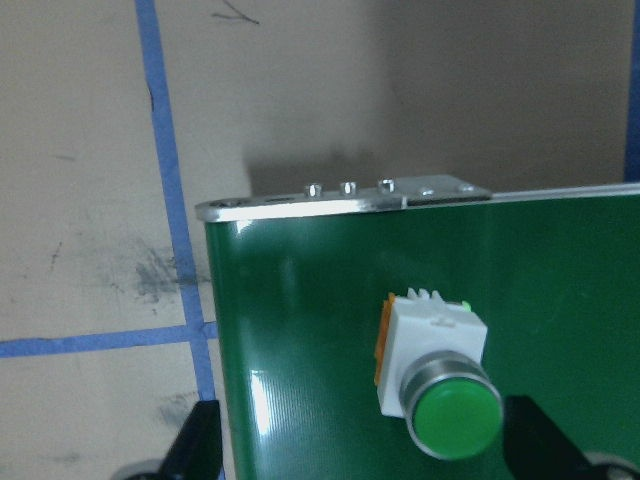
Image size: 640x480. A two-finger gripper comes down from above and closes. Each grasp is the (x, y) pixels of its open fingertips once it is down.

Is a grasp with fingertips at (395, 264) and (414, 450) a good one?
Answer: Yes

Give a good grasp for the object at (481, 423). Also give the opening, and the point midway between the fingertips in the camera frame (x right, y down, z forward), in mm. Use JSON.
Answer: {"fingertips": [[354, 356], [502, 369]], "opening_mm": 57, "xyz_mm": [39, 48, 175]}

